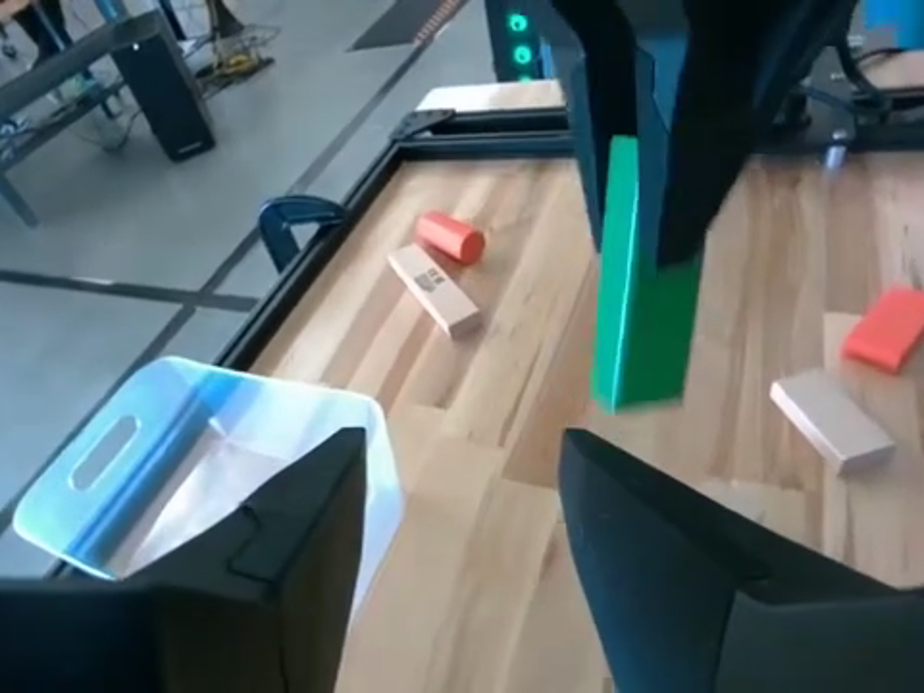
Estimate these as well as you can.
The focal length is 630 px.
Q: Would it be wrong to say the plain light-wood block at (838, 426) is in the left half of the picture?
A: yes
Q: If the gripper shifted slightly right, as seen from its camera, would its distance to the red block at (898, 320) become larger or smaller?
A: smaller
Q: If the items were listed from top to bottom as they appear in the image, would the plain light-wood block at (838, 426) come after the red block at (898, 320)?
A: yes
